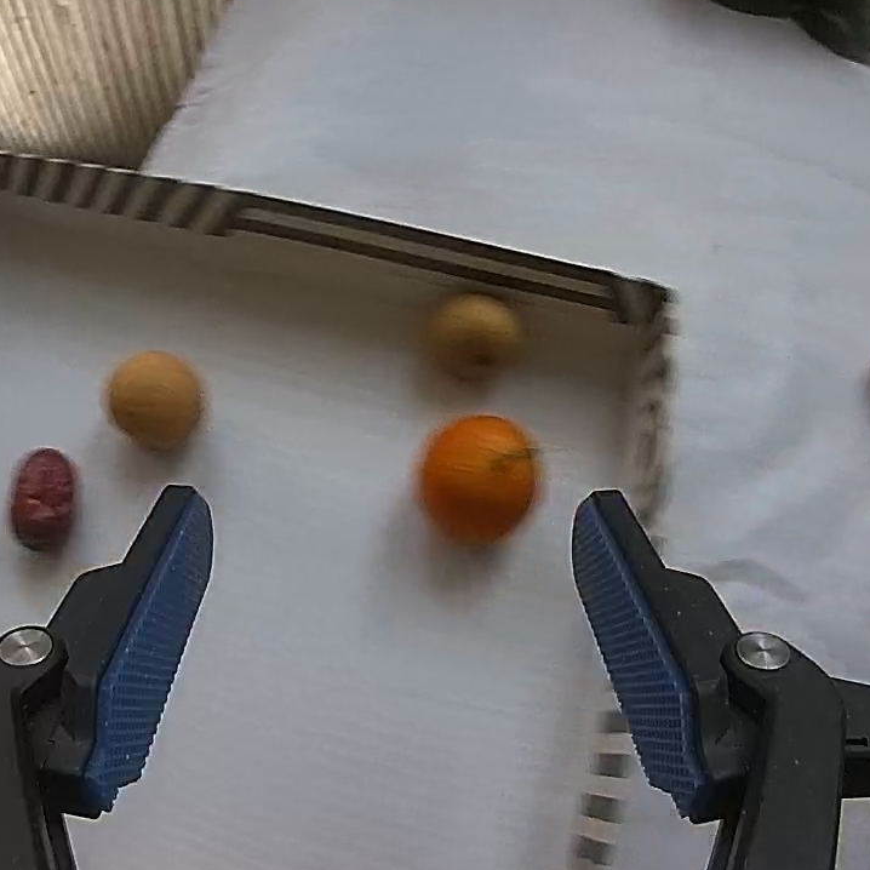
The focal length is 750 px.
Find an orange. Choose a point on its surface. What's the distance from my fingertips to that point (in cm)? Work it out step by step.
Where the fingertips would meet: pixel (388, 523), depth ≈ 13.1 cm
Orange: pixel (482, 463), depth ≈ 17.3 cm
Forward = object depth - fingertip depth = 17.3 - 13.1 = 4.2 cm
Right of the fingertips ≈ 2.2 cm
Down from the fingertips ≈ -0.3 cm
Total distance = sqrt(forward^2 + right^2 + down^2) = sqrt(4.2^2 + 2.2^2 + (-0.3)^2) = 4.8 cm
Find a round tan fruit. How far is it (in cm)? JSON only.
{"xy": [153, 396], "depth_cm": 18.7}
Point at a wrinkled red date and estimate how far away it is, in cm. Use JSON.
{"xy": [45, 479], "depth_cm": 17.9}
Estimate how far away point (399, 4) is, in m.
0.31
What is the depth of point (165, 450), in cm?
20.2
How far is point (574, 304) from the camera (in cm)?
20.8
